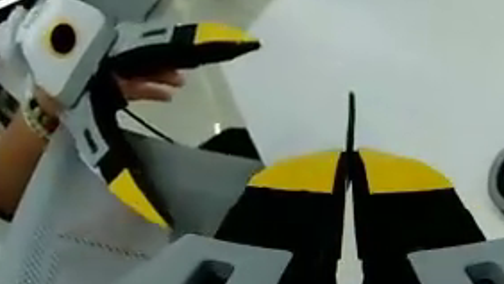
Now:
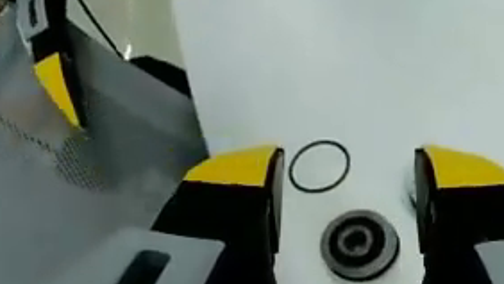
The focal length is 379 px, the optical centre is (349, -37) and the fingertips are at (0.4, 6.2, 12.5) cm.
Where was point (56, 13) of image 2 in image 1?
[112, 135]
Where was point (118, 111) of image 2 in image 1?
[201, 199]
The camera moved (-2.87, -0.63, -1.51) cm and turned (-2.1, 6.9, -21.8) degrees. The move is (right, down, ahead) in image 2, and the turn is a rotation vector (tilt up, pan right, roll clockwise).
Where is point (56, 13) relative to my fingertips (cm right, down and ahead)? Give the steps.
Same point in image 1: (112, 135)
Lens distortion: too large to triangulate
Estimated depth ≈ 18.8 cm
Right of the camera ≈ -18.8 cm
Down from the camera ≈ 3.2 cm
From the fingertips = (right, down, depth) − fingertips = (-18.8, 3.2, 18.8) − (0.4, 6.2, 12.5) = (-19.2, -3.0, 6.3) cm
Is that point where the fingertips would close? no
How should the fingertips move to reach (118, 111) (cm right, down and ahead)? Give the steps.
Same point in image 1: (201, 199)
Lens distortion: too large to triangulate
Estimated depth ≈ 26.8 cm
Right of the camera ≈ -20.2 cm
Down from the camera ≈ 13.0 cm
From the fingertips = (right, down, depth) − fingertips = (-20.2, 13.0, 26.8) − (0.4, 6.2, 12.5) = (-20.6, 6.8, 14.3) cm
Is that point where the fingertips would close? no
